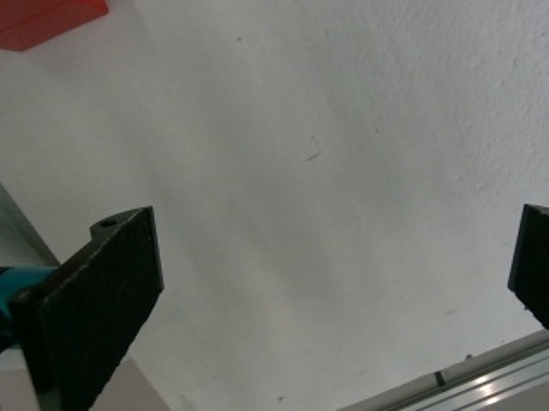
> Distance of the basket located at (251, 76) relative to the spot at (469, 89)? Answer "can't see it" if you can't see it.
can't see it
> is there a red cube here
Yes.
